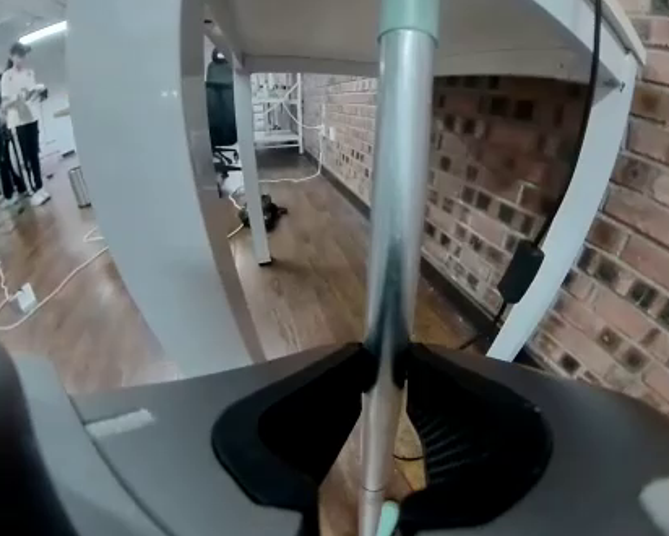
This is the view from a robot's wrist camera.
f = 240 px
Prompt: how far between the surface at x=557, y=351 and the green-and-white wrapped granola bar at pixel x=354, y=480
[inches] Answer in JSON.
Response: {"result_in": null}

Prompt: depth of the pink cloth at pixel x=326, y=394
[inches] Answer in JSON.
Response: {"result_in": null}

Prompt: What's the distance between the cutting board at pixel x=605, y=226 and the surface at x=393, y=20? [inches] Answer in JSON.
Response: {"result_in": null}

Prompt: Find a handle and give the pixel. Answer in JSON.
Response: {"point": [387, 302]}

